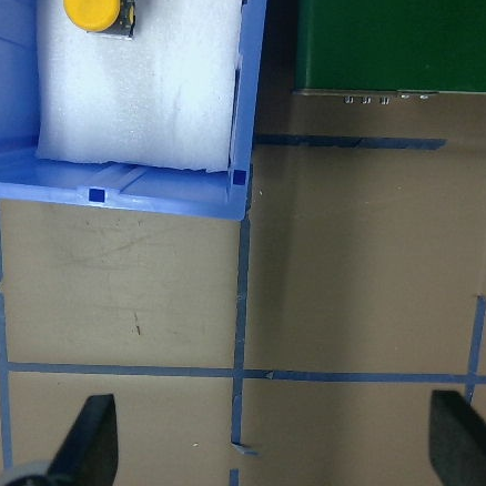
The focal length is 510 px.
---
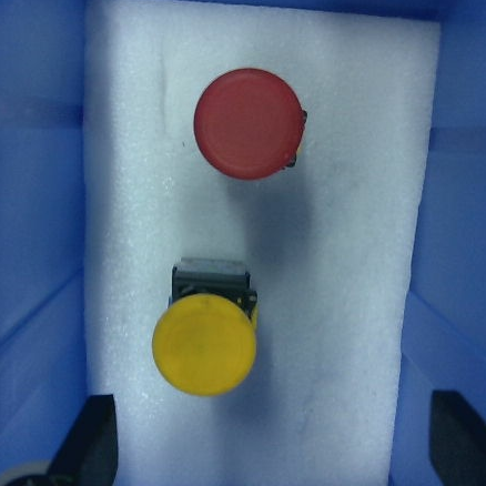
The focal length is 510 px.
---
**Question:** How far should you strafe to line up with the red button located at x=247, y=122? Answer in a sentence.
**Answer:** I need to move sideways to line up with the red button located at x=247, y=122, and the move is 0.6 centimeters to the left.

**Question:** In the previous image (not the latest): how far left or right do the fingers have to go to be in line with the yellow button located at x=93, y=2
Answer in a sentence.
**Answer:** Measured left/right from the fingertips, the yellow button located at x=93, y=2 sits 10.7 centimeters to the left.

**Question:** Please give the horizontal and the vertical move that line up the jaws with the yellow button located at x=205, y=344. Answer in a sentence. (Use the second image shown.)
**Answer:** The alignment correction needed for the yellow button located at x=205, y=344 in the gripper frame is 2.1 centimeters to the left and 0.7 centimeters up.

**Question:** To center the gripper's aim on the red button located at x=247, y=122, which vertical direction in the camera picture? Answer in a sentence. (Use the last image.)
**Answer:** Seen from the hand camera, aiming at the red button located at x=247, y=122 calls for a shift up.

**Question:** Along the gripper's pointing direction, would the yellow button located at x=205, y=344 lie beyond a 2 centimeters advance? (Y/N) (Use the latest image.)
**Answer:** Y

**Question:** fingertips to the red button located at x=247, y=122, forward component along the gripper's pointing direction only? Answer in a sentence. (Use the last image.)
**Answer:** For the fingertips to be even with the red button located at x=247, y=122, the arm must advance 2.3 centimeters.

